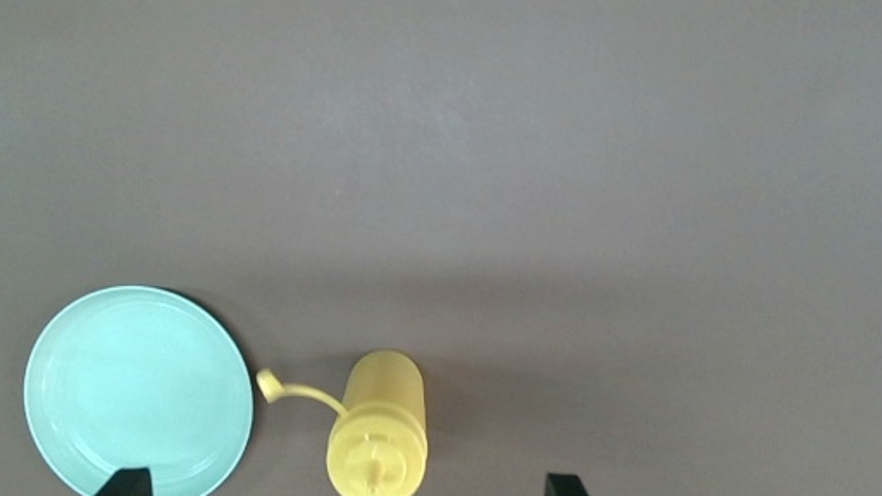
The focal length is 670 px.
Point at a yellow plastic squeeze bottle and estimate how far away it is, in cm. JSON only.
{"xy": [378, 455], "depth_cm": 40.6}
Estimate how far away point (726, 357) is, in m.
0.56
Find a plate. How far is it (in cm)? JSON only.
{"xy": [136, 383], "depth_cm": 57.9}
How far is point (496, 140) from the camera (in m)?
0.55
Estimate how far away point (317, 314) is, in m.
0.57
